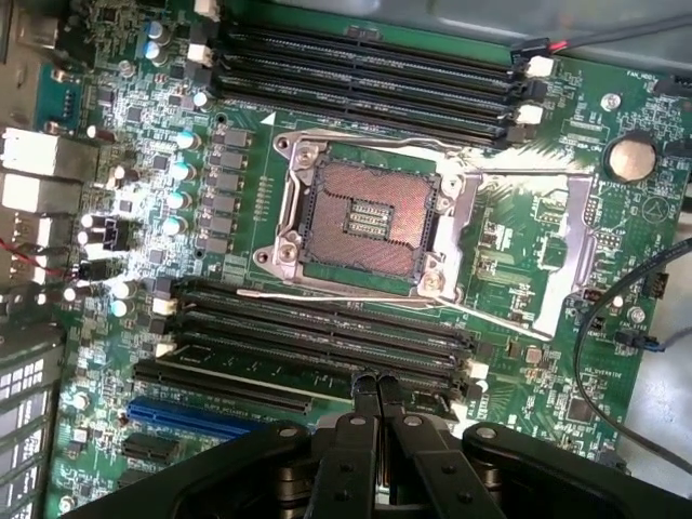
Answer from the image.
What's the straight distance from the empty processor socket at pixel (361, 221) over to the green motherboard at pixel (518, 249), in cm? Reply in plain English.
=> The green motherboard at pixel (518, 249) lies at a distance from the empty processor socket at pixel (361, 221) of about 7.6 cm.
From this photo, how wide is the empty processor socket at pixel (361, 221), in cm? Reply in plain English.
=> The span of the empty processor socket at pixel (361, 221) from edge to edge is 5.7 cm.
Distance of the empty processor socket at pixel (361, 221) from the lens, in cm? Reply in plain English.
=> The z-distance from the camera to the empty processor socket at pixel (361, 221) is 20.4 cm.
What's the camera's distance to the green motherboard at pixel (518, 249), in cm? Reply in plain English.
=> The distance between the camera and the green motherboard at pixel (518, 249) comes out to 20.2 cm.
